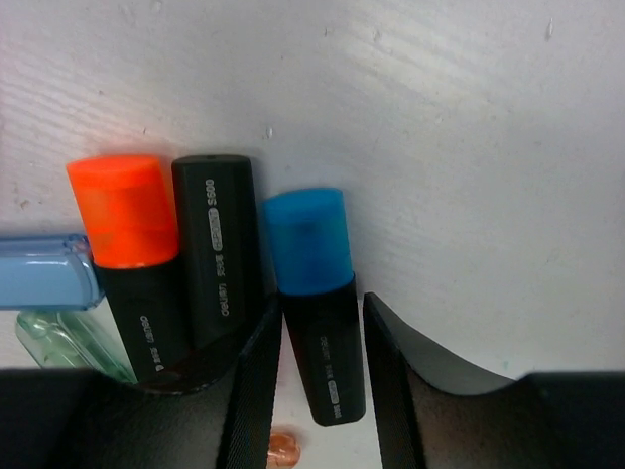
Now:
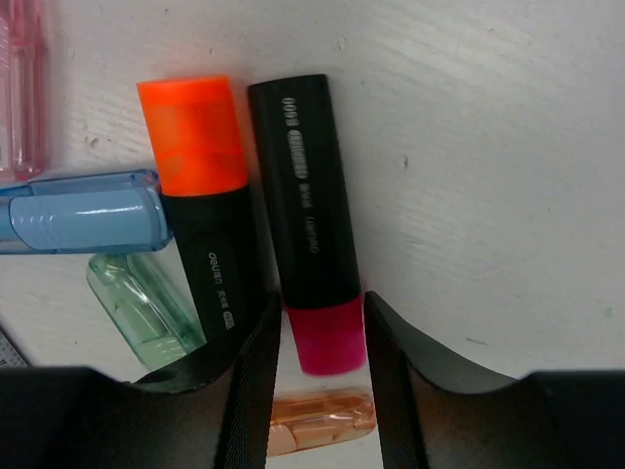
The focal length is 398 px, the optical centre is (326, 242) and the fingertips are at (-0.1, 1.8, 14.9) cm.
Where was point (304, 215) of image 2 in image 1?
[218, 282]
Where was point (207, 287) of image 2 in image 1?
[139, 345]
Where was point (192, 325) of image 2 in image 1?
[125, 373]
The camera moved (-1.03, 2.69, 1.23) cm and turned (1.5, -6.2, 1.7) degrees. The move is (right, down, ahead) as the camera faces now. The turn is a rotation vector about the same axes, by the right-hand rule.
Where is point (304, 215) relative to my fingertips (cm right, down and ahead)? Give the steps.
In image 1: (218, 282)
Lens distortion: small
With the camera's turn undone = (218, 282) rotated by (-1.5, 6.2, -1.7) degrees = (264, 294)
Shift in y = 294 - 215 = 79 px
Pixels from centre = 294 - 242 = 52 px
Depth = (focal length * move down - pixels from centre * move ahead) / shift = (398 * 2.69 - 52 * 1.23) / 79 = (1070.62 - 63.96) / 79 = 1006.66 / 79 = 12.7 cm
Right of the camera = (x - centre x) * depth / focal length = (304 - 326) * 12.7 / 398 = -0.7 cm
Down from the camera = (y - centre y) * depth / focal length = (215 - 242) * 12.7 / 398 = -0.9 cm
Offset = (right, down, depth) - fingertips = (-0.7, -0.9, 12.7) - (-0.1, 1.8, 14.9) = (-0.6, -2.7, -2.2) cm
Would closing now pinch that exact spot? no
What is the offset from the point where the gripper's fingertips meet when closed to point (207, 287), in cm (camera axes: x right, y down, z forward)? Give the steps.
In image 1: (139, 345)
Lens distortion: small
With the camera's turn undone = (139, 345) rotated by (-1.5, 6.2, -1.7) degrees = (191, 356)
Shift in y = 356 - 287 = 69 px
Pixels from centre = 356 - 242 = 114 px
Depth = (focal length * move down - pixels from centre * move ahead) / shift = (398 * 2.69 - 114 * 1.23) / 69 = (1070.62 - 140.22) / 69 = 930.4 / 69 = 13.5 cm
Right of the camera = (x - centre x) * depth / focal length = (207 - 326) * 13.5 / 398 = -4.0 cm
Down from the camera = (y - centre y) * depth / focal length = (287 - 242) * 13.5 / 398 = 1.5 cm
Offset = (right, down, depth) - fingertips = (-4.0, 1.5, 13.5) - (-0.1, 1.8, 14.9) = (-3.9, -0.3, -1.4) cm
Would closing now pinch that exact spot? maybe
